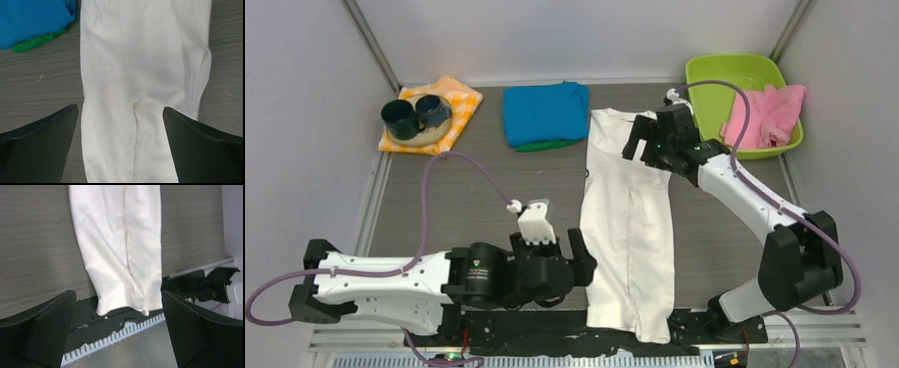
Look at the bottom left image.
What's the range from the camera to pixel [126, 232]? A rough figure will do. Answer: ~37 cm
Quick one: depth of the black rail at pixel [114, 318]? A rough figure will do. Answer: ~37 cm
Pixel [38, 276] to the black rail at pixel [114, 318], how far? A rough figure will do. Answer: ~19 cm
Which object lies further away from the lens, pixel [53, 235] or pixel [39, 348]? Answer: pixel [53, 235]
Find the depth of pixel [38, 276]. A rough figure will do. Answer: ~29 cm
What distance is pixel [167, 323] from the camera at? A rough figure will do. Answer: ~13 cm
